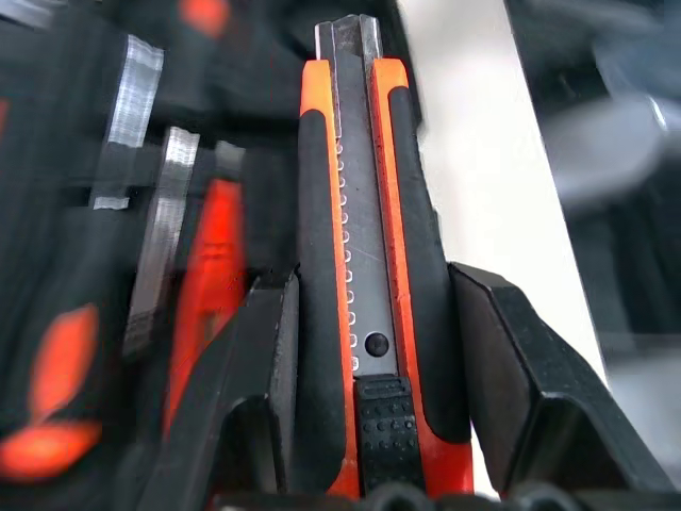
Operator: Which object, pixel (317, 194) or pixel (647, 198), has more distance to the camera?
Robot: Looks like pixel (647, 198).
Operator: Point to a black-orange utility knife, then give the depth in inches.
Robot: (358, 266), 4.1 inches
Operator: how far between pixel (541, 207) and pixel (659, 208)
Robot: Looks like 8.7 inches.
